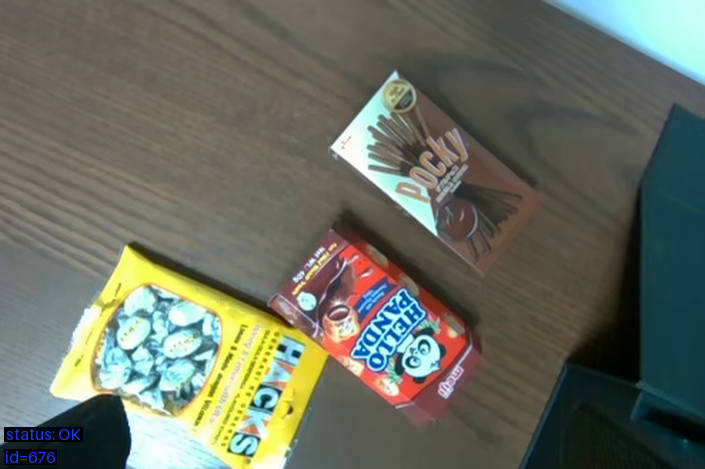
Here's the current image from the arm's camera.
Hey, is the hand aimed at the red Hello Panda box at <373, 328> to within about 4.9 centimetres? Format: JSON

{"value": false}

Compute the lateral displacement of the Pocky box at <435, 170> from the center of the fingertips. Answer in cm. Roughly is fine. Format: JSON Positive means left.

{"left_cm": -7}

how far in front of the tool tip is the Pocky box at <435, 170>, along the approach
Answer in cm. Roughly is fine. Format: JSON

{"value_cm": 26}

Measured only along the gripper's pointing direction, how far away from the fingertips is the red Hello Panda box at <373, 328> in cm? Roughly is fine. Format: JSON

{"value_cm": 19}

